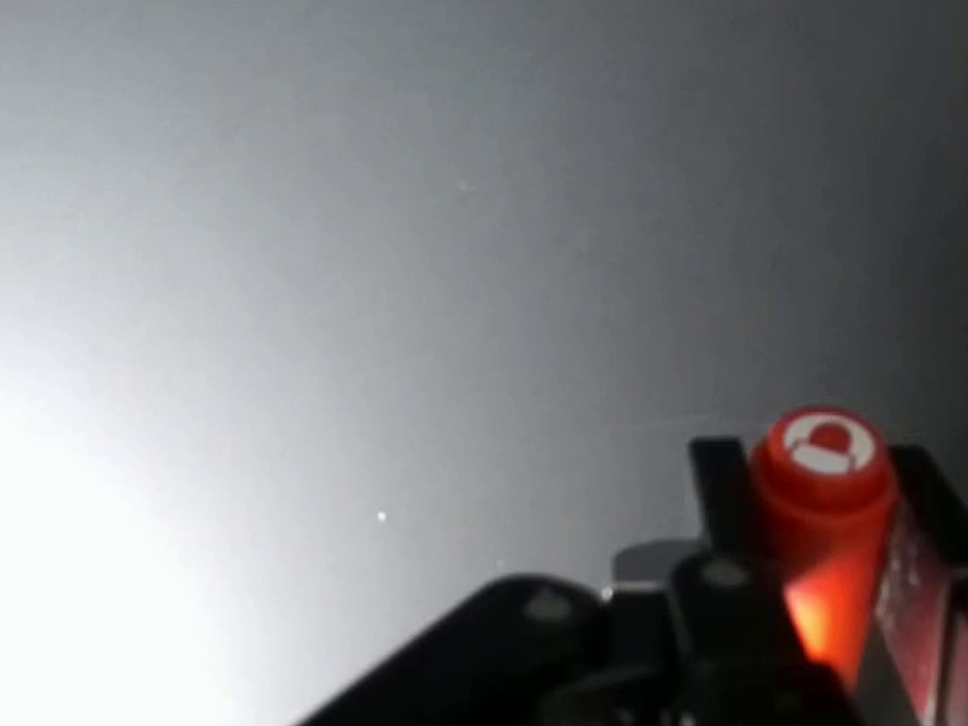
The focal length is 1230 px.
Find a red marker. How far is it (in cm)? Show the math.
Location: (824, 473)
Edges: (808, 409), (863, 649)
Size in pixels = √((863 − 808)² + (649 − 409)²) = 246 px
True size ≈ 3.2 cm
Depth = focal length × true size / size in pixels = 1230 × 3.2 / 246 = 16.0 cm
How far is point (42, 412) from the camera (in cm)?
21.6
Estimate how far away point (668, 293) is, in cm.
20.2
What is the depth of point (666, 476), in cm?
21.4
